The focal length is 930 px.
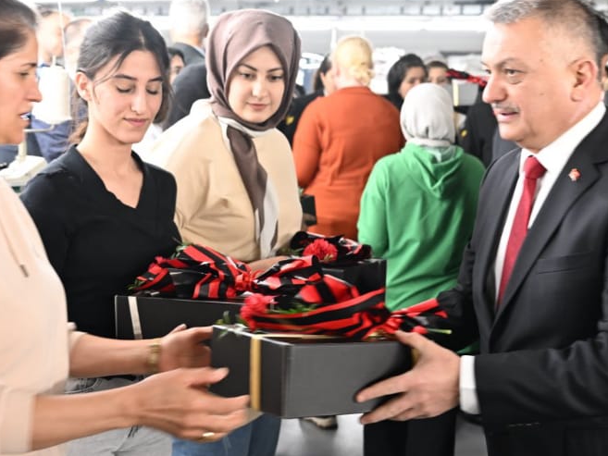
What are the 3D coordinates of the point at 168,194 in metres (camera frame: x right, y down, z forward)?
(-0.29, -0.07, 1.98)

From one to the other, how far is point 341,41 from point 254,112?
220cm

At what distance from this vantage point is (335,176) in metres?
3.88

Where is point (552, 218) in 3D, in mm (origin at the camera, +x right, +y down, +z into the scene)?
(417, -17, 1564)

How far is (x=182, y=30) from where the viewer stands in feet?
12.4

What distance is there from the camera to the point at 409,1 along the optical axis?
41.3 feet

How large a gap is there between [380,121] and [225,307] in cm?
236

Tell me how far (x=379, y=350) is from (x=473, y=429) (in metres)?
3.08

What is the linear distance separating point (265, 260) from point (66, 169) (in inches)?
22.1

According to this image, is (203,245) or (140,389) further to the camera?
(203,245)

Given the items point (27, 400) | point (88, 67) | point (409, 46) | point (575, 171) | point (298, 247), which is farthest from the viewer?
point (409, 46)

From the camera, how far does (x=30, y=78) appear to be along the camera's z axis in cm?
140

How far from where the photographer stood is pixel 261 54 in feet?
7.23

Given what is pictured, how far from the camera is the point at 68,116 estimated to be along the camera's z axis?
350 cm

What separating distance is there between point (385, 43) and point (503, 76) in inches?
497

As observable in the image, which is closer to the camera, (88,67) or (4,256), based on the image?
(4,256)

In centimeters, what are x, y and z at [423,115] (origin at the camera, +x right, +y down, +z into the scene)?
(42, -40, 325)

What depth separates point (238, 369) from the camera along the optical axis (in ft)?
4.51

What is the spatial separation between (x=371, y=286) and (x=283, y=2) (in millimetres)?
11267

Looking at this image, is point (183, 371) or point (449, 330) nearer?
point (183, 371)

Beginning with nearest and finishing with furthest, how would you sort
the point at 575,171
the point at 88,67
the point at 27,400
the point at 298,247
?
the point at 27,400 < the point at 575,171 < the point at 88,67 < the point at 298,247

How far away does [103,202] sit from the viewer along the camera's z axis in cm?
183

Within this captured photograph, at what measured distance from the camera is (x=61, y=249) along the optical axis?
1789 mm
